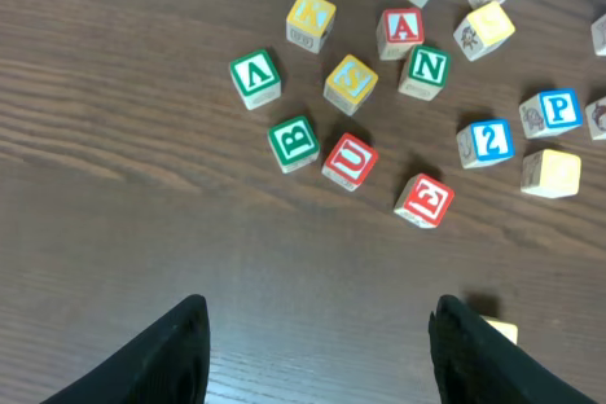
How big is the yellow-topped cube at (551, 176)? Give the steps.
Real size: about 3.5 cm
Edges: (551, 150), (551, 197)
Apparent size = 197 - 150 = 47 px
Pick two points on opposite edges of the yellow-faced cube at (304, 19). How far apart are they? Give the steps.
Real size: about 3.5 cm
Edges: (290, 12), (330, 32)
Apparent size = sqrt((330 - 290)^2 + (32 - 12)^2) = 45 px
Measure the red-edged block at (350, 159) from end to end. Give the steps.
Real size: about 3.5 cm
Edges: (336, 183), (362, 142)
Apparent size = sqrt((362 - 336)^2 + (183 - 142)^2) = 49 px
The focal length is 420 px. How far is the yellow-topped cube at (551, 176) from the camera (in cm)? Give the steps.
Depth = focal length * real size / apparent size = 420 * 3.5 / 47 = 31.3 cm
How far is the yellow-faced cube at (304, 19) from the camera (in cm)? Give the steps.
Depth = focal length * real size / apparent size = 420 * 3.5 / 45 = 32.7 cm
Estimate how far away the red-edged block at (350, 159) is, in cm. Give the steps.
Depth = focal length * real size / apparent size = 420 * 3.5 / 49 = 30.0 cm
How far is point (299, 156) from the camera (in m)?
0.303
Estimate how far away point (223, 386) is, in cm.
30.0
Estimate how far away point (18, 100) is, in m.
0.328
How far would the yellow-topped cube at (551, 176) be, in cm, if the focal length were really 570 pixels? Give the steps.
Depth = focal length * real size / apparent size = 570 * 3.5 / 47 = 42.4 cm
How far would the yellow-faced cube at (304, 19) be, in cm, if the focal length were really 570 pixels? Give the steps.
Depth = focal length * real size / apparent size = 570 * 3.5 / 45 = 44.3 cm
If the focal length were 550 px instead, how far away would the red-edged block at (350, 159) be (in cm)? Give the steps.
Depth = focal length * real size / apparent size = 550 * 3.5 / 49 = 39.3 cm
